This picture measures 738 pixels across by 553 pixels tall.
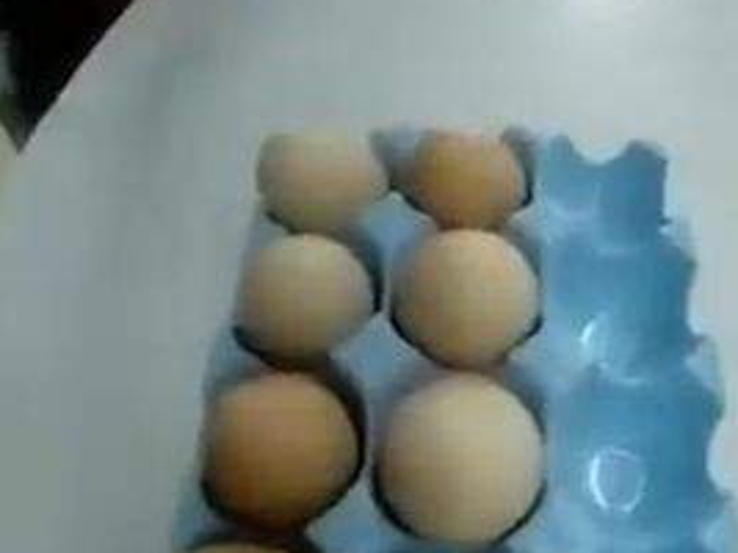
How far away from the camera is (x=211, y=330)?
20.9 centimetres

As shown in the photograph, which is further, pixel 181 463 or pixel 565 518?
pixel 181 463

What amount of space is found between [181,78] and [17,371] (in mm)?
189

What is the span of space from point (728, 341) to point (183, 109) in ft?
0.924

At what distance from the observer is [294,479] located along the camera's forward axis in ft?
0.418

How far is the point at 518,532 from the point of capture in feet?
0.386

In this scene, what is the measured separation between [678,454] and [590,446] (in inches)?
1.02

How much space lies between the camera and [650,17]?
0.296 meters

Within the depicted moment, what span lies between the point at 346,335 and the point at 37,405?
0.142 m

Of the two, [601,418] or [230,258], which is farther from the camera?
[230,258]

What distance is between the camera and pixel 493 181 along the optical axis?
0.178 m

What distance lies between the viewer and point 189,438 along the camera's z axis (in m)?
0.185

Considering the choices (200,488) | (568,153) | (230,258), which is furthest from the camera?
(230,258)

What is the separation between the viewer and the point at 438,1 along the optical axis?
1.071 feet

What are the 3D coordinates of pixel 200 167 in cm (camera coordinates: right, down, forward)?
(-8.0, -5.3, 26.5)

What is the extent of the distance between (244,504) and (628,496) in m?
0.098

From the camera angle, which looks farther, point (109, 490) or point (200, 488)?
point (109, 490)

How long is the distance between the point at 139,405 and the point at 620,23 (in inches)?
12.36

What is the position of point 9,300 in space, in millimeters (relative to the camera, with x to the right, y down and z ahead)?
(-174, 5, 242)

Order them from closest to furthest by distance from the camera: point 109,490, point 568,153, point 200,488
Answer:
1. point 200,488
2. point 109,490
3. point 568,153

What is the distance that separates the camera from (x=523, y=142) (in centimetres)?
19.9

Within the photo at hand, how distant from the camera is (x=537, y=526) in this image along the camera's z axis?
118 mm

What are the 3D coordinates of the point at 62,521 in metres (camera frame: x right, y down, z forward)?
(-0.113, 0.082, 0.174)
